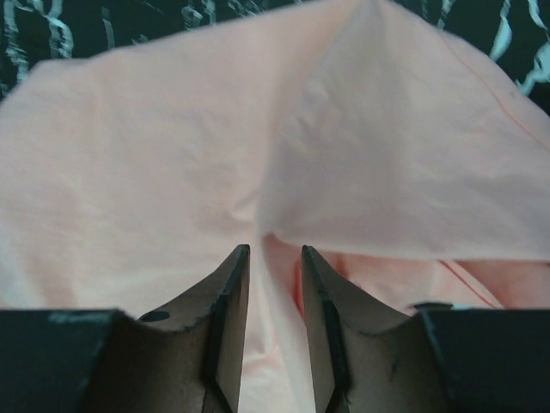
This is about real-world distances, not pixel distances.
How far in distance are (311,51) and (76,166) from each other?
8.71 inches

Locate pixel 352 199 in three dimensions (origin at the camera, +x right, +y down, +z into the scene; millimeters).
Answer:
(48, -7, 217)

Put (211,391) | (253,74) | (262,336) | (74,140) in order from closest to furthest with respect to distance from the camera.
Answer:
(211,391)
(253,74)
(262,336)
(74,140)

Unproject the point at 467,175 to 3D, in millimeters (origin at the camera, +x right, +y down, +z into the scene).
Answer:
(114, -21, 200)

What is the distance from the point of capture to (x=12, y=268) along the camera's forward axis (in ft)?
0.95

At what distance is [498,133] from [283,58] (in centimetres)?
14.6

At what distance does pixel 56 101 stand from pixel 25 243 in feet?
0.42

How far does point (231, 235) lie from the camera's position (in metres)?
0.27

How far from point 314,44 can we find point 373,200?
0.11 meters

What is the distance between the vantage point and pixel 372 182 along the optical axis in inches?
8.40

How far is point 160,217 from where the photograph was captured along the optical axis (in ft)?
0.92

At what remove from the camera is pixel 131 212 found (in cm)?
28.6

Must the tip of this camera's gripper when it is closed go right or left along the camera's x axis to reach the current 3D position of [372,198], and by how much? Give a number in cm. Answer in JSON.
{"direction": "right", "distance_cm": 6.1}

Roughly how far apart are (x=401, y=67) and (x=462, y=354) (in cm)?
21.2

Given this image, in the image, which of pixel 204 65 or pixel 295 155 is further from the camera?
pixel 204 65

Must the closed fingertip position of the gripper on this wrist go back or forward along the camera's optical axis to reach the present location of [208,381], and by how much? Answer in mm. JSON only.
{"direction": "back", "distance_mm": 85}

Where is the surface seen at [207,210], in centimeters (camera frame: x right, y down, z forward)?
(-5.7, 0.0, 27.0)

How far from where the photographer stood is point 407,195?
207 mm

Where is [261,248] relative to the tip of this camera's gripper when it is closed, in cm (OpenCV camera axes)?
(-1.1, 0.9, 9.9)

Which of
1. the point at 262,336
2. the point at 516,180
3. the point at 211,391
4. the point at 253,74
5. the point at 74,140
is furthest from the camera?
the point at 74,140

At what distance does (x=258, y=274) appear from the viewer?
0.853ft

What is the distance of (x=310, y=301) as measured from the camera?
10.8cm

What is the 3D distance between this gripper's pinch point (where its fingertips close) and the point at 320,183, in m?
0.09

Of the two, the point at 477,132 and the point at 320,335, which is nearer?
the point at 320,335

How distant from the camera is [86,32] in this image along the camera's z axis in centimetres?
27.4

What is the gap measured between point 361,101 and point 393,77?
2.4cm
